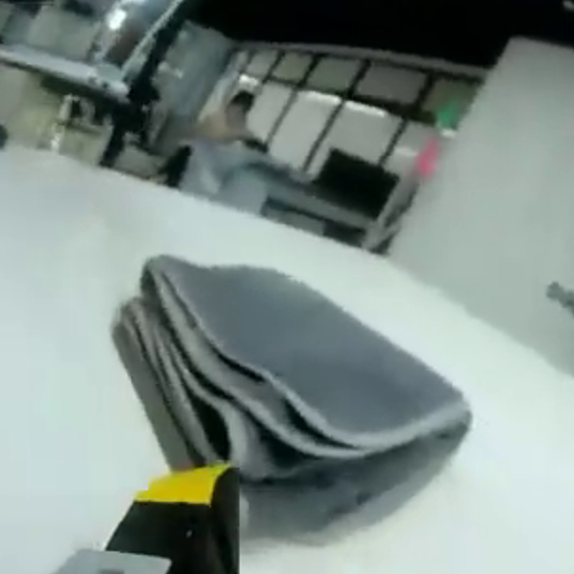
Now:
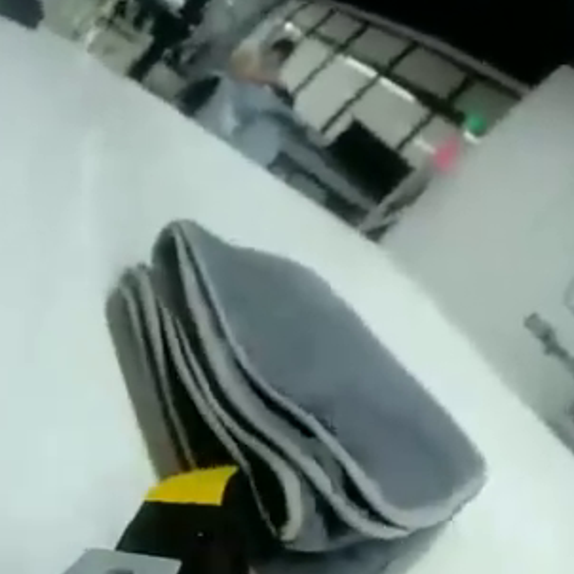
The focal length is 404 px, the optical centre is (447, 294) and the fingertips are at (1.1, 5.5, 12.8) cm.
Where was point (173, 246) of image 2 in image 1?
[151, 275]
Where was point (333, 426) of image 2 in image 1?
[280, 372]
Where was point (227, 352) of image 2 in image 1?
[198, 336]
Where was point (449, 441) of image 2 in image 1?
[417, 380]
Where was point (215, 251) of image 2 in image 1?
[186, 271]
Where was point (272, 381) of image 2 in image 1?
[235, 351]
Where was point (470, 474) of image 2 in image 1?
[441, 404]
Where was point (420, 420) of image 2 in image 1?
[384, 366]
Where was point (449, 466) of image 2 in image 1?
[416, 400]
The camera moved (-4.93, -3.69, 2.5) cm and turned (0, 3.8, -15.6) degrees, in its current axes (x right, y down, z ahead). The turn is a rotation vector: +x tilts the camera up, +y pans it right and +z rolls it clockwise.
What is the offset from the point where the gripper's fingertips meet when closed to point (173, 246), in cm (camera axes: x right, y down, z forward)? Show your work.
In image 1: (151, 275)
Lens distortion: too large to triangulate
Depth: about 15.8 cm
Right of the camera: about -12.9 cm
Down from the camera: about -2.3 cm
Offset = (right, down, depth) - fingertips = (-12.9, -2.3, 15.8) - (1.1, 5.5, 12.8) = (-14.0, -7.8, 3.0) cm
Between the fingers? no
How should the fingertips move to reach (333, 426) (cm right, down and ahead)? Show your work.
In image 1: (280, 372)
Lens distortion: large, but it mostly cancels out here
Without the rotation = (280, 372) rotated by (0, -3.8, 15.6) degrees = (232, 321)
Parallax in y = 321 - 426 = -105 px
Pixels from centre = 321 - 294 = 27 px
Depth = (focal length * move down - pixels from centre * move ahead) / parallax = (404 * (-3.69) - 27 * 2.5) / (-105) = (-1490.76 - 67.5) / (-105) = -1558.26 / (-105) = 14.8 cm
Right of the camera: about -4.5 cm
Down from the camera: about 5.2 cm
Offset = (right, down, depth) - fingertips = (-4.5, 5.2, 14.8) - (1.1, 5.5, 12.8) = (-5.6, -0.3, 2.0) cm
Between the fingers? no
